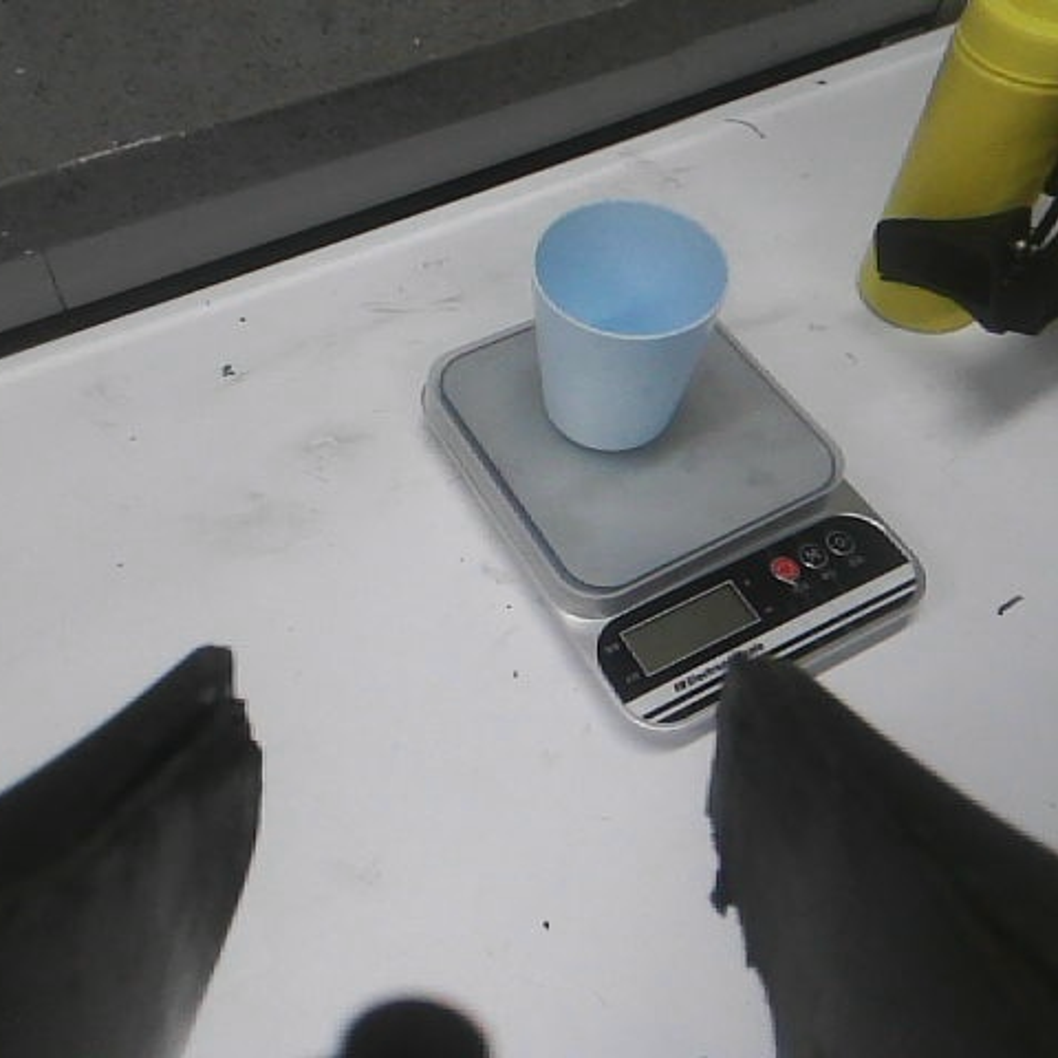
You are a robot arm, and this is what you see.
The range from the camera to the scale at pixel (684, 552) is 0.432 m.
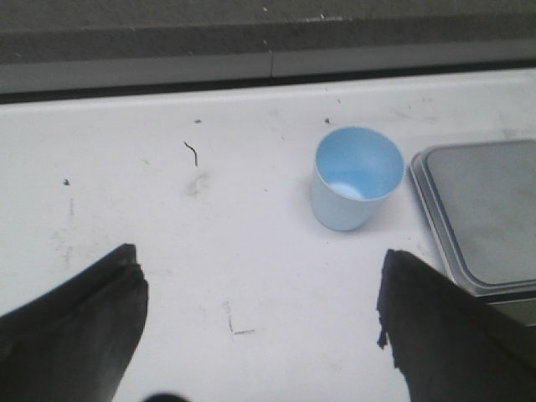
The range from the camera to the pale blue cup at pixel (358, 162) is 0.393 m.
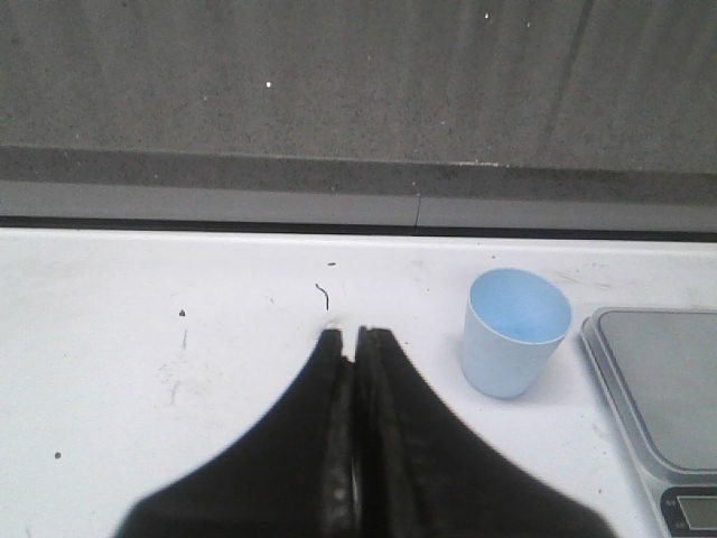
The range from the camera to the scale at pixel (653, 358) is 0.428 m.
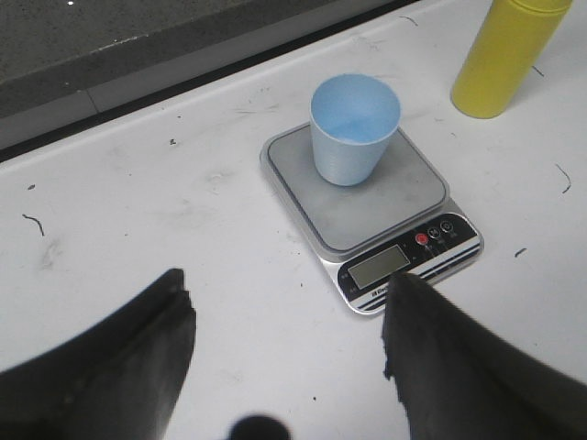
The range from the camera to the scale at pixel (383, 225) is 0.407 m.
